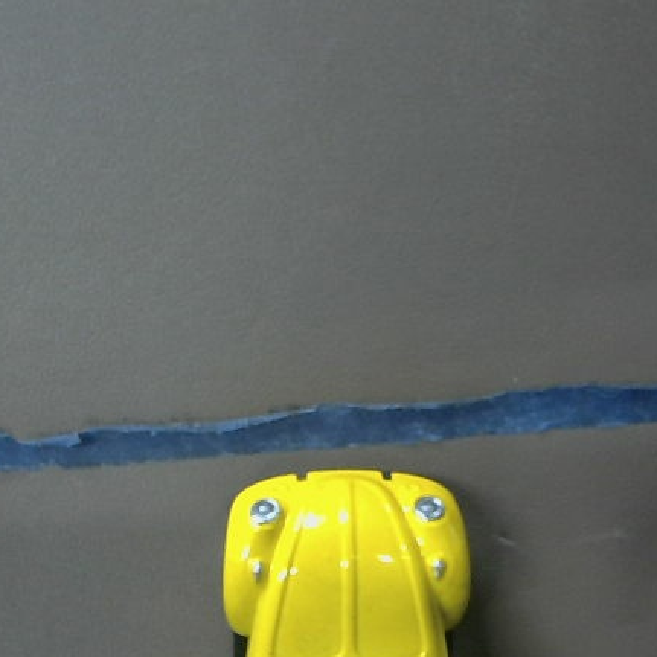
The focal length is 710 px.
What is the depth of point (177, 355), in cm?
14.8
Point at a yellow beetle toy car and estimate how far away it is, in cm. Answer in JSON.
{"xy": [345, 572], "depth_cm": 13.0}
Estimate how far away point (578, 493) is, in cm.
15.5
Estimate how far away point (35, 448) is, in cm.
14.8
